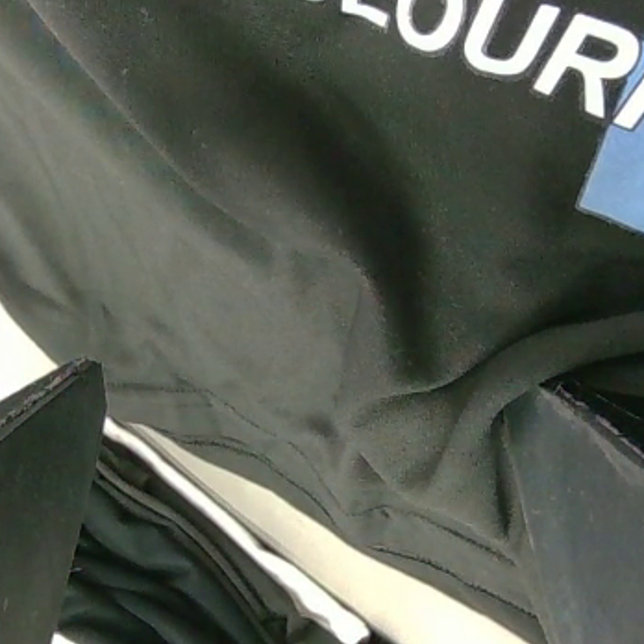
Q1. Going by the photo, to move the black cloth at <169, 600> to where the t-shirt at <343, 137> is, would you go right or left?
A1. right

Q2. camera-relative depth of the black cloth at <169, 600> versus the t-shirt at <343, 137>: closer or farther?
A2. farther

